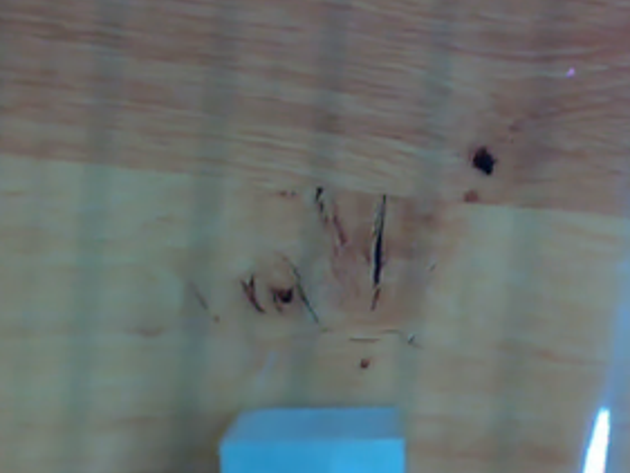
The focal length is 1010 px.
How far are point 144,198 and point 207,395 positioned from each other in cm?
7.6

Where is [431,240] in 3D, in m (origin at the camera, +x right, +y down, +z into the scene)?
(0.043, 0.002, 0.376)

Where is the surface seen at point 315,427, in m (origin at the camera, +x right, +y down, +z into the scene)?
(0.000, 0.065, 0.344)

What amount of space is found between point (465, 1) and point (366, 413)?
0.16m

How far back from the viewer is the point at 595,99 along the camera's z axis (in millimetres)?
373

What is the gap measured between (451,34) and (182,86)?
100 mm

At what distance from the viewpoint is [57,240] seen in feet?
1.26

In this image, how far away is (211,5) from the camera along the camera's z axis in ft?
1.25

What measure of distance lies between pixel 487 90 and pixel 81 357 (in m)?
0.18

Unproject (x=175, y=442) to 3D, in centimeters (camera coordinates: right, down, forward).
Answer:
(-5.2, 7.7, 38.1)

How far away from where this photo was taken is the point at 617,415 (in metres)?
0.37

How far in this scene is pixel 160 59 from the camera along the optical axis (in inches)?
15.03

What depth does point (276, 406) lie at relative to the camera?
1.246 feet

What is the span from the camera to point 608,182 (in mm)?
373

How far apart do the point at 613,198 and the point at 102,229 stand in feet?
0.62

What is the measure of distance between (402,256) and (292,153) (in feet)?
0.18

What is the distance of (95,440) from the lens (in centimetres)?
38.3

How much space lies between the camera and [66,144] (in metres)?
0.38
